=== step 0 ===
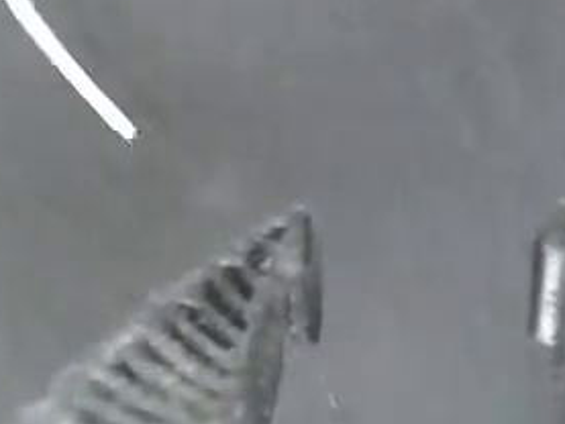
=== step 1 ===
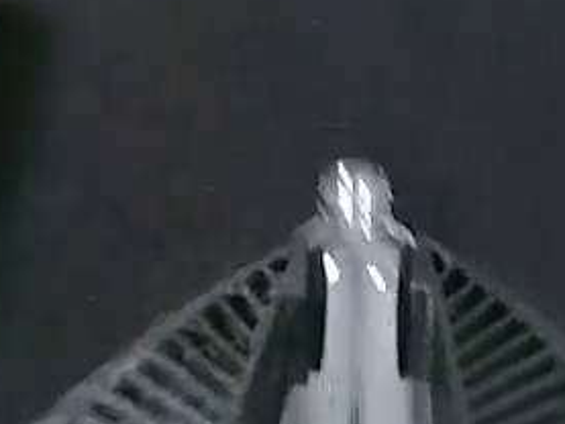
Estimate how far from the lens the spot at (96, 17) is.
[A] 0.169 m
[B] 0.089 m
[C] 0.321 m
[C]
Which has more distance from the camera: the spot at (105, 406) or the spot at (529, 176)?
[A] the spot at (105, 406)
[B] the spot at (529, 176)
[B]
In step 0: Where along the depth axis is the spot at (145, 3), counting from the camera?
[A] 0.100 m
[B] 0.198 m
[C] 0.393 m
[B]
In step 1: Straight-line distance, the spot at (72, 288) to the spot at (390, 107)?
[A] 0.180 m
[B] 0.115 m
[B]
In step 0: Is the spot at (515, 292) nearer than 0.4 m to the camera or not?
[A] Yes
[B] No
[A]
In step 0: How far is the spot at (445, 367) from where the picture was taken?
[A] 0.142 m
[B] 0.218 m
[B]
